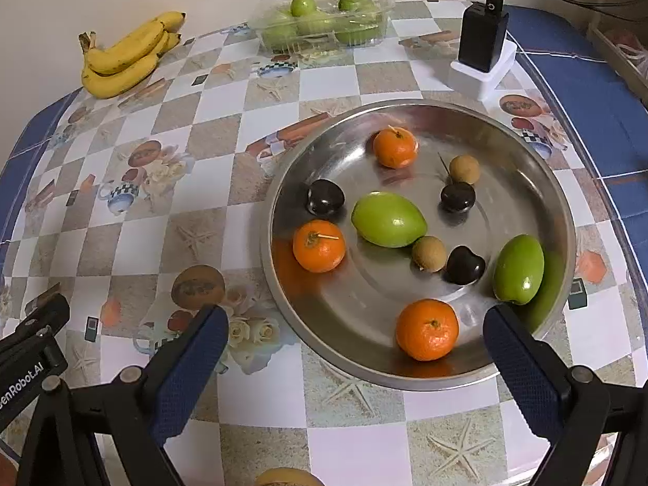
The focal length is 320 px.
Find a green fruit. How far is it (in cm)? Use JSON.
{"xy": [385, 218], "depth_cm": 22.0}
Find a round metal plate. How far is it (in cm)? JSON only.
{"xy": [344, 312], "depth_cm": 22.2}
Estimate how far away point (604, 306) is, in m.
0.20
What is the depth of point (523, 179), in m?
0.25
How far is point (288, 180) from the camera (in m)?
0.25
